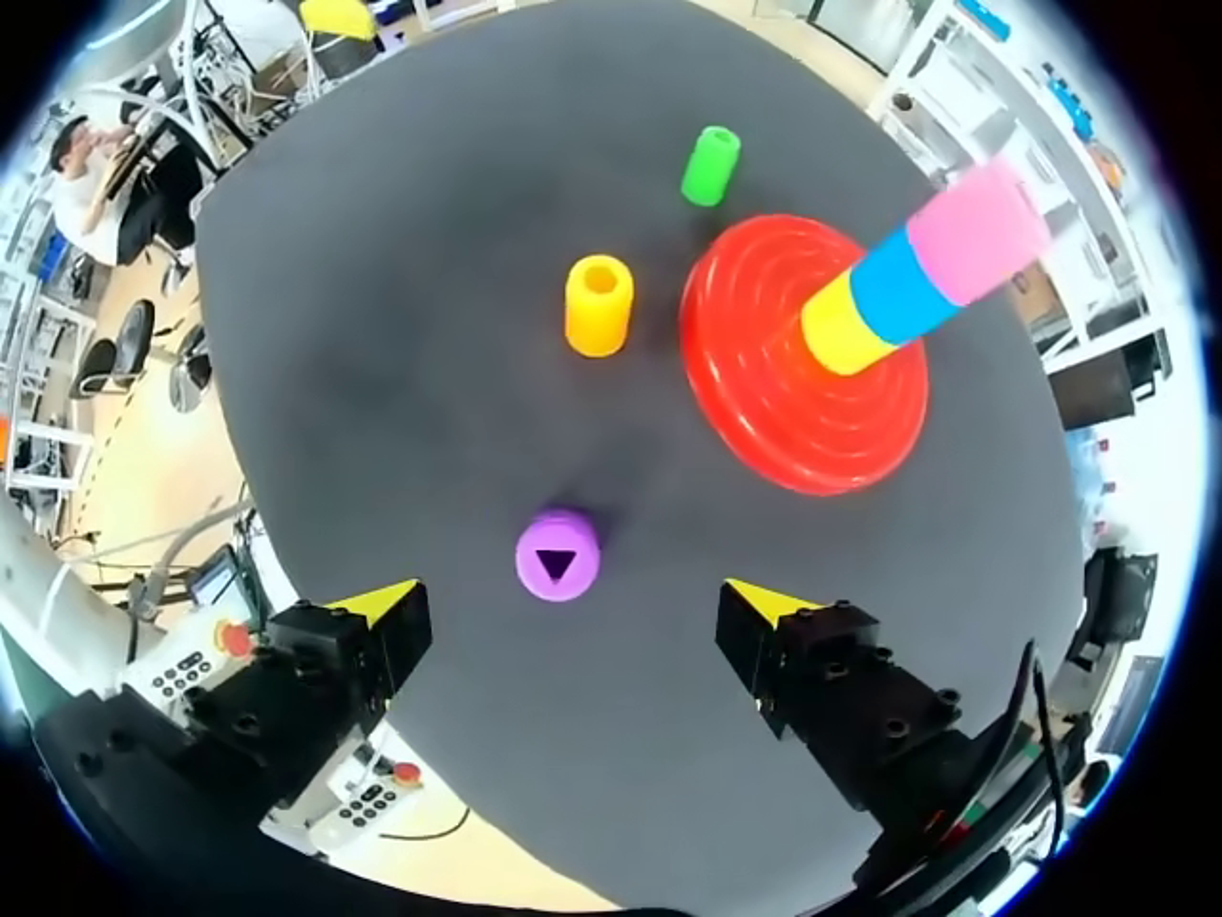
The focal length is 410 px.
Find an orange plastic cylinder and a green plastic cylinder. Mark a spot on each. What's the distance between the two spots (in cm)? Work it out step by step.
Orange plastic cylinder: at (600, 277), depth ≈ 16.2 cm
Green plastic cylinder: at (715, 157), depth ≈ 18.0 cm
Difference across the image ≈ 11.6 cm
Depth difference = 18.0 - 16.2 = 1.8 cm
Total distance = √(difference across the image² + depth difference²) = √(11.6² + 1.8²) = 11.7 cm
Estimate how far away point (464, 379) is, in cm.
20.6
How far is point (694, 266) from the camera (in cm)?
21.4
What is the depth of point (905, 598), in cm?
18.9
